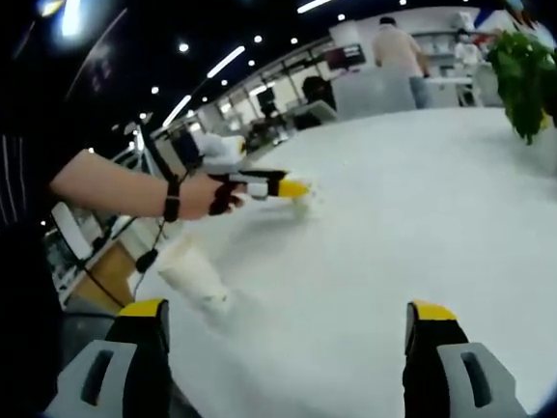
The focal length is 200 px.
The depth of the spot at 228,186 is 33 cm.
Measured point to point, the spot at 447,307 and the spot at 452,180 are 26 cm apart.
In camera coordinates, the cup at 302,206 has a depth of 37 cm.
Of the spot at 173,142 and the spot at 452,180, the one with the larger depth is the spot at 173,142.
